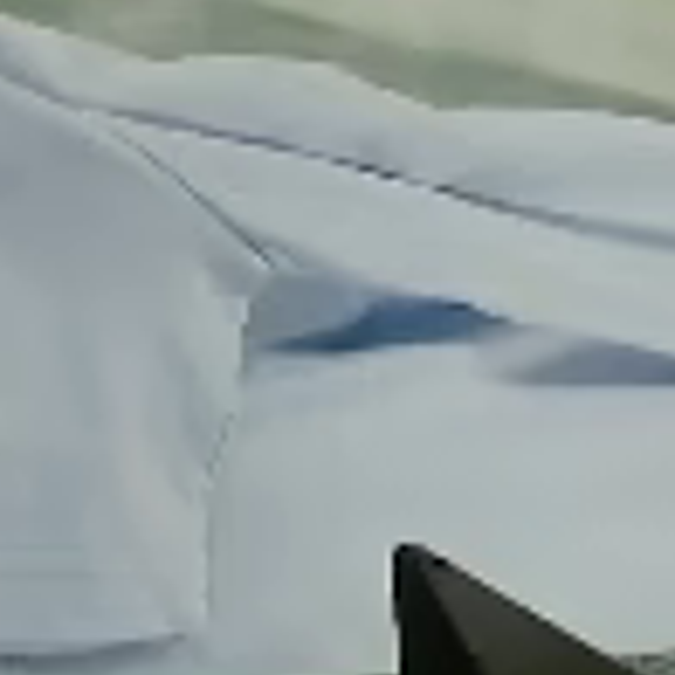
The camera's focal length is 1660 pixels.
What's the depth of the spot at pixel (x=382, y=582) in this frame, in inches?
Depth: 17 inches.
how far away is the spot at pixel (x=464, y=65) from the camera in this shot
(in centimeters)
Approximately 47 centimeters.
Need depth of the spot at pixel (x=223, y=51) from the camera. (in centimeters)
Somewhere near 42 centimeters.
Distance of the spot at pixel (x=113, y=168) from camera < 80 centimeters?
yes
